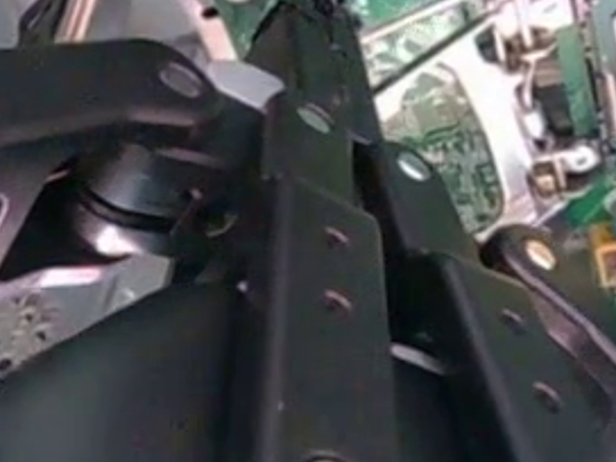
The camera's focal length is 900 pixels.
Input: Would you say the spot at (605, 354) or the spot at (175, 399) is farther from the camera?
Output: the spot at (605, 354)
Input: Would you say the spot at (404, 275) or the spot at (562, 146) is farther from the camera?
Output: the spot at (562, 146)
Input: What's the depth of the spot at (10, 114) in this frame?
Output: 9.0 centimetres
